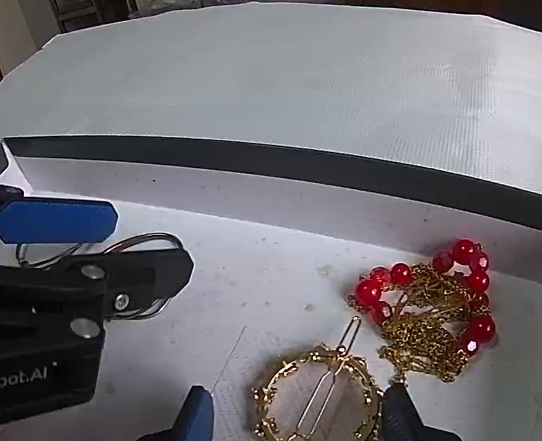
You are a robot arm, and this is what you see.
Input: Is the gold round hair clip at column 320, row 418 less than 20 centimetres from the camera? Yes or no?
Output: yes
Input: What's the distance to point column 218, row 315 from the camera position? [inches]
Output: ~6.2 inches
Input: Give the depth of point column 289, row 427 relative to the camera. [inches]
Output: ~4.8 inches
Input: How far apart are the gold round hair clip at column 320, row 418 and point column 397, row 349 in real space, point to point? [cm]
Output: ~3.5 centimetres
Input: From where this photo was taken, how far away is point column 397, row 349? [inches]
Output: ~5.3 inches
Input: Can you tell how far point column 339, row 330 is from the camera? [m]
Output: ~0.144 metres
